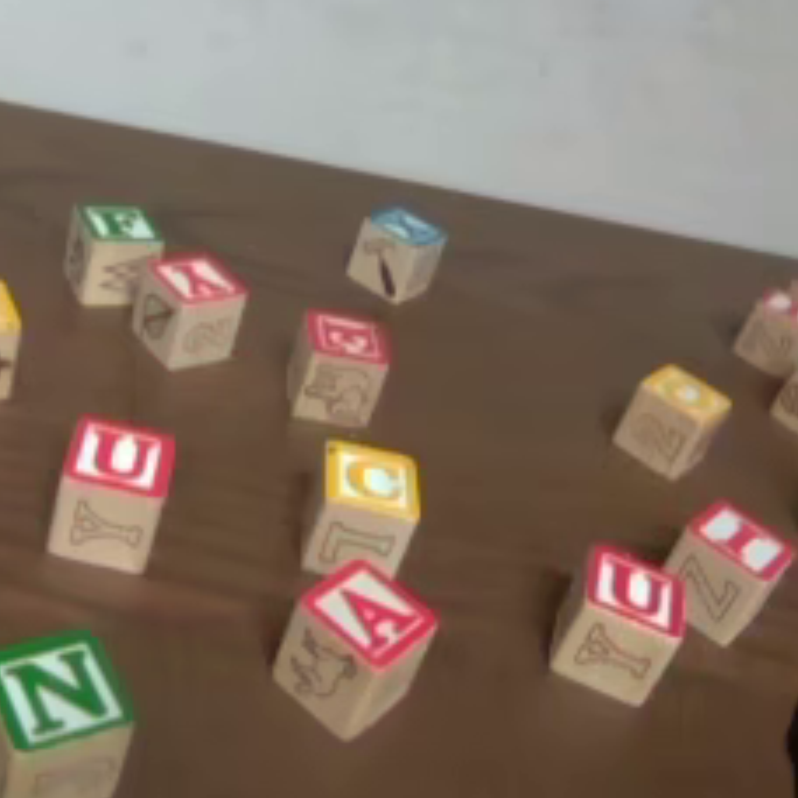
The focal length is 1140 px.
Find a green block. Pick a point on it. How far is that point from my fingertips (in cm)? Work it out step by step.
Where the fingertips would meet: pixel (256, 719), depth ≈ 9.5 cm
Green block: pixel (54, 680), depth ≈ 26.0 cm
Forward = object depth - fingertip depth = 26.0 - 9.5 = 16.5 cm
Right of the fingertips ≈ -4.8 cm
Down from the fingertips ≈ 5.0 cm
Total distance = sqrt(forward^2 + right^2 + down^2) = sqrt(16.5^2 + (-4.8)^2 + 5.0^2) = 17.9 cm
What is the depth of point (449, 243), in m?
0.587
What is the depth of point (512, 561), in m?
0.386
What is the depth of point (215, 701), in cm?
30.5
